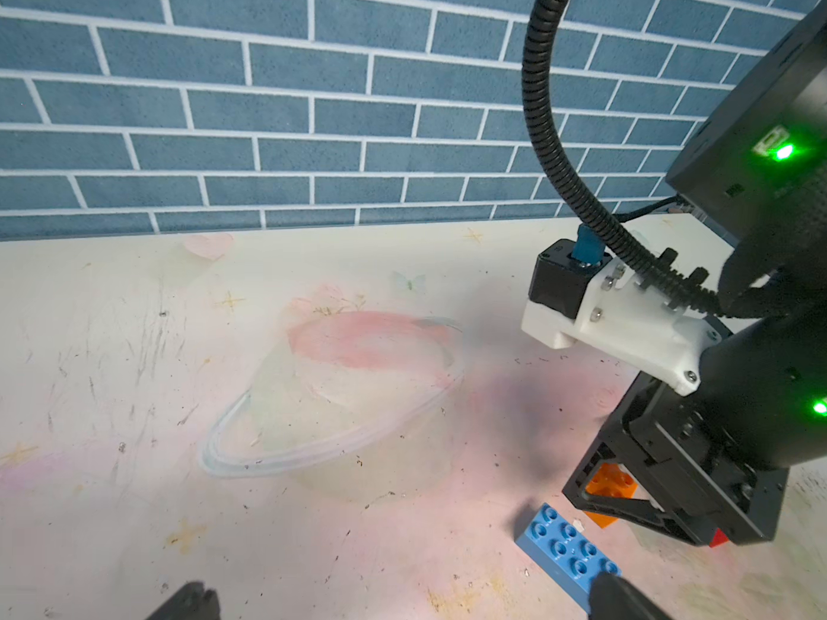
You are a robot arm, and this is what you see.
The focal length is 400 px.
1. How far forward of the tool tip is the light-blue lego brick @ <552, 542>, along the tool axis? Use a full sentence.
The light-blue lego brick @ <552, 542> lies ahead of the gripper tips, along the gripper axis, by 13.1 cm.
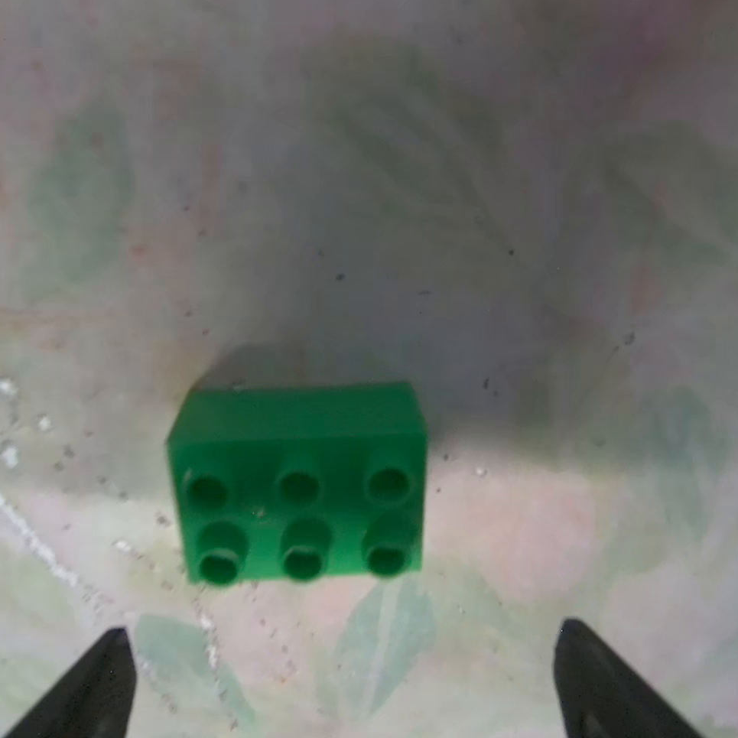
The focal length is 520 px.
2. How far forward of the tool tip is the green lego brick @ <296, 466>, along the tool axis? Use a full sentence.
The green lego brick @ <296, 466> lies ahead of the gripper tips, along the gripper axis, by 0.9 cm.
